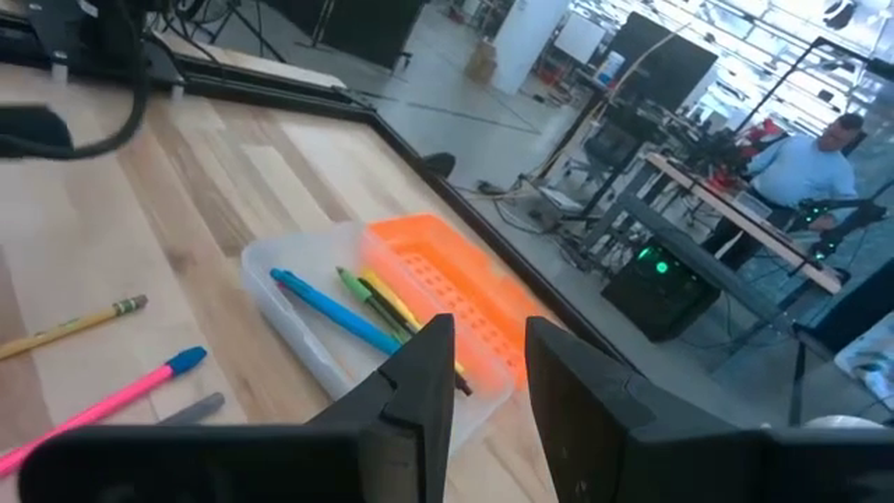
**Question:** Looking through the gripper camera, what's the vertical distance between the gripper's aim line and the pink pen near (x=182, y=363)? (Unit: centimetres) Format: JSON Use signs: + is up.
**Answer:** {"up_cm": -11}

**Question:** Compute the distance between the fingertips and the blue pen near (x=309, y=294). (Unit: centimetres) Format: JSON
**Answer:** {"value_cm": 29}

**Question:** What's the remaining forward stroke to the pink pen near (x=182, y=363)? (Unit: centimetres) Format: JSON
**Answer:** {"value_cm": 14}

